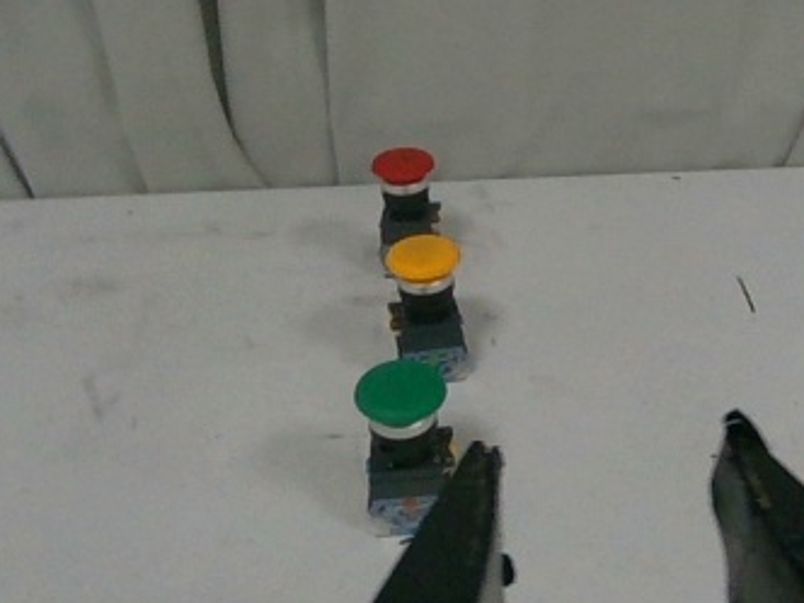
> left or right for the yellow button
left
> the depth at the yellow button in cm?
about 49 centimetres
